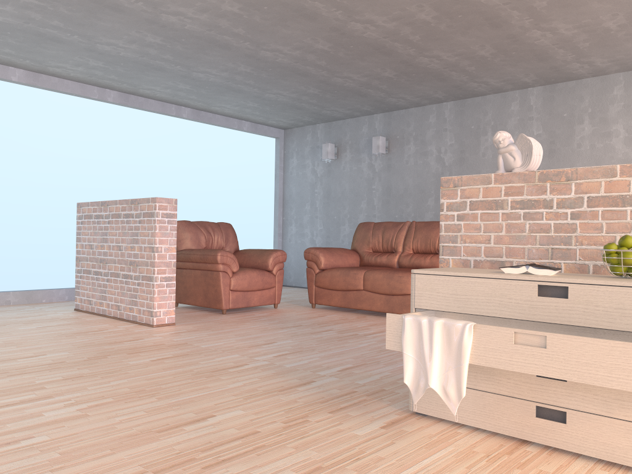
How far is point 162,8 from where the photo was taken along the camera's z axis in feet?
13.6

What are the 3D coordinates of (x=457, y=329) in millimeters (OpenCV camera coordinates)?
(497, 327, 1928)

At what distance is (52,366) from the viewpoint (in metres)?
3.04

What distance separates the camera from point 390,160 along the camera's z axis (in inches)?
288

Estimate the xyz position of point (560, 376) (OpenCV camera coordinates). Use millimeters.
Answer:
(762, 436, 1708)

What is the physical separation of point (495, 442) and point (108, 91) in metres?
5.98

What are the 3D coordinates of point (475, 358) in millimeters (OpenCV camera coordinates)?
(552, 422, 1895)

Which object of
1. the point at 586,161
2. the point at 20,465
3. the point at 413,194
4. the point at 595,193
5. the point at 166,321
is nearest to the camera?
the point at 20,465

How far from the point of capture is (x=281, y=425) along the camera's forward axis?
7.04ft

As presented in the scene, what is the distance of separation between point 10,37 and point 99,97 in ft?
5.18

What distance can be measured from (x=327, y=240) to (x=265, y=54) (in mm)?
3431

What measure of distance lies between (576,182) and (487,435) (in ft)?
3.62

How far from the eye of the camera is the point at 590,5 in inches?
156

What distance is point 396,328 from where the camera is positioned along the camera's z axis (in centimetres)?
211

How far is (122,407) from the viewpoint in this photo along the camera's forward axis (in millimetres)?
2336

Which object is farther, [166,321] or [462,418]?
[166,321]

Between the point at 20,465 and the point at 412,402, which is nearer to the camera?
the point at 20,465

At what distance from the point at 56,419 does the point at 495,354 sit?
1.70 meters

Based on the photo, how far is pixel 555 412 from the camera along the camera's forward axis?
1945mm

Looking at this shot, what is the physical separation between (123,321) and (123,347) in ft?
3.84

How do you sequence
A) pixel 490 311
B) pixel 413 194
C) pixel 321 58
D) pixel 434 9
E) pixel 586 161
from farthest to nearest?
1. pixel 413 194
2. pixel 586 161
3. pixel 321 58
4. pixel 434 9
5. pixel 490 311

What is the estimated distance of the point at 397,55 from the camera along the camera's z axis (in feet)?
16.8

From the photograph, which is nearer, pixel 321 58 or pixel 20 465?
pixel 20 465
